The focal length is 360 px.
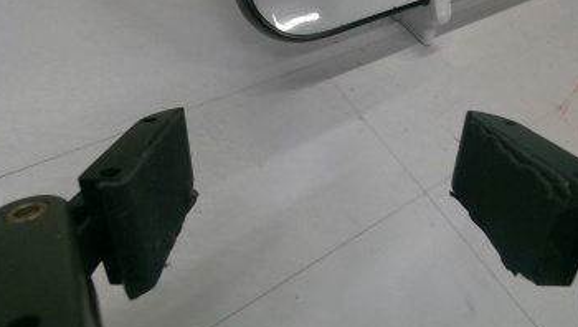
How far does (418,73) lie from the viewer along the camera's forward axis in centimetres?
20.9

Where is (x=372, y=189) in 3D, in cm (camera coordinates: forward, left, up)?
(16.3, -3.8, -1.2)

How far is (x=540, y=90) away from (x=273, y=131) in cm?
17.2

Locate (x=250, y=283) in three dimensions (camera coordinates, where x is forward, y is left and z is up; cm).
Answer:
(13.5, 1.4, -4.5)

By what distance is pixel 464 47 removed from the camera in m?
0.23

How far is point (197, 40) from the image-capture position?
0.20 metres

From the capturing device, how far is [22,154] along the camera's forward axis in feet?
0.50

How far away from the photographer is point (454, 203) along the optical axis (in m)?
0.16

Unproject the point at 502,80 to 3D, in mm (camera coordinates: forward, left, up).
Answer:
(216, -132, 52)

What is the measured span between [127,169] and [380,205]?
0.373ft

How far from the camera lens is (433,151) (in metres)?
0.18

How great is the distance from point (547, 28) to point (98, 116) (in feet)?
0.97

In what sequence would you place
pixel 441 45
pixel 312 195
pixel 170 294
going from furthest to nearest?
pixel 441 45 > pixel 312 195 > pixel 170 294

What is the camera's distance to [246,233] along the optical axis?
0.14m

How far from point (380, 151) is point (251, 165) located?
0.209 feet

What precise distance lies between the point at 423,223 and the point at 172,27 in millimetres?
170

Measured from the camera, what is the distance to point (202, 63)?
19.2 centimetres

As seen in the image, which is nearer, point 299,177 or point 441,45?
point 299,177

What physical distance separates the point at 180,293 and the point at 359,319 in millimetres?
66

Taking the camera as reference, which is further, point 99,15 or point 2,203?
point 99,15

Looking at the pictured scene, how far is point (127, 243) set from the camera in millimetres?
74

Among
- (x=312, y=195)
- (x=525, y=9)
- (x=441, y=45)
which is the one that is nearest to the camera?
(x=312, y=195)

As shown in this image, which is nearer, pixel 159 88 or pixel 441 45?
pixel 159 88
